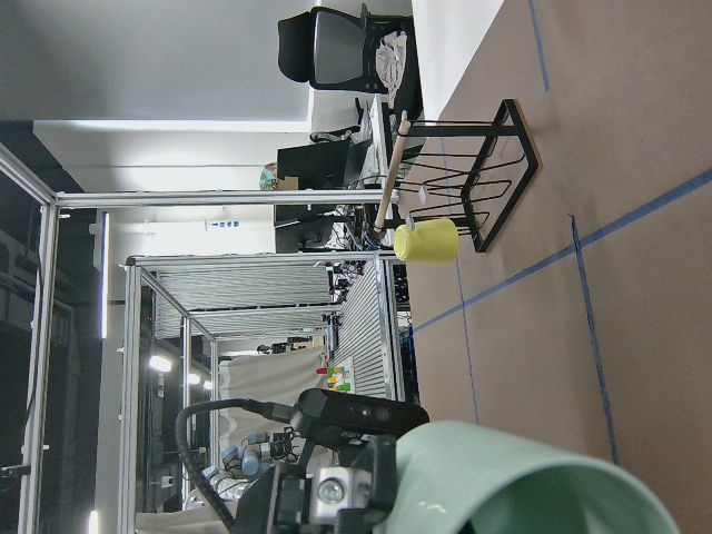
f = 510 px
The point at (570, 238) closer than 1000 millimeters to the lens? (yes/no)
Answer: Yes.
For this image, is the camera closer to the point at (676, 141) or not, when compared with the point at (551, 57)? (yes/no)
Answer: Yes.
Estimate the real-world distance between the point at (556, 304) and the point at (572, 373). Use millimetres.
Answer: ~87 millimeters.
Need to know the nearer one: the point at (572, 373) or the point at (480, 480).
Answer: The point at (480, 480).
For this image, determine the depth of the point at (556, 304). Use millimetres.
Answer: ~655 millimeters.
